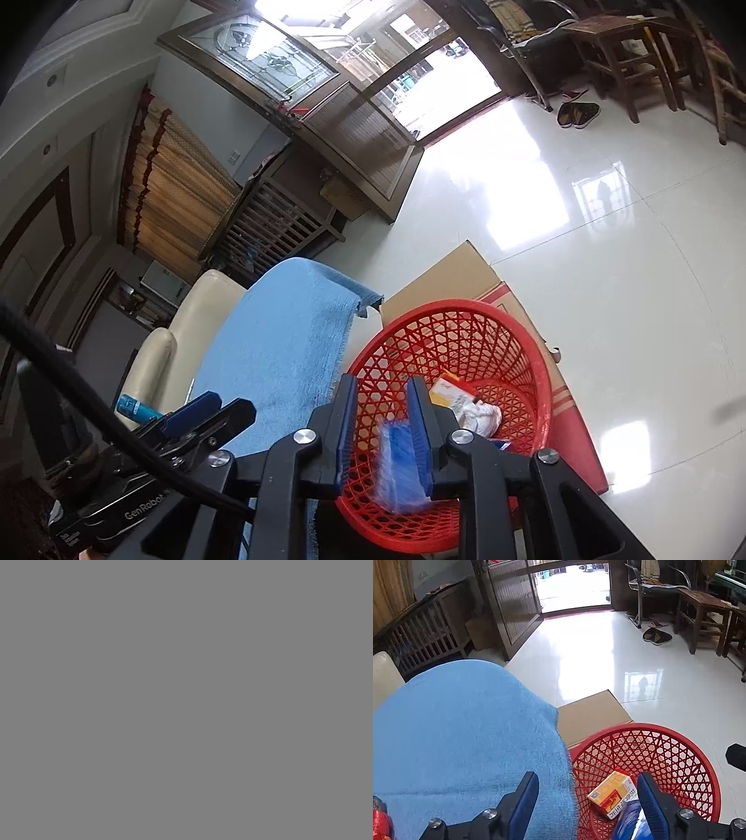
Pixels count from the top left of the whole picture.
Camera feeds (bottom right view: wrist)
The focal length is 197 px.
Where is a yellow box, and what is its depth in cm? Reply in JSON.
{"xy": [612, 793], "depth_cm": 31.1}
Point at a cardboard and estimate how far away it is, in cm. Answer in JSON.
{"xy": [590, 713], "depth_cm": 49.5}
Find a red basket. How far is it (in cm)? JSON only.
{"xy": [692, 758], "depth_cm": 27.1}
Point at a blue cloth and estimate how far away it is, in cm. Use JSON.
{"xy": [458, 723], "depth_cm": 30.1}
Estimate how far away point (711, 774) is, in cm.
23.3
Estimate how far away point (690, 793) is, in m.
0.271
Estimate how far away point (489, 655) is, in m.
1.719
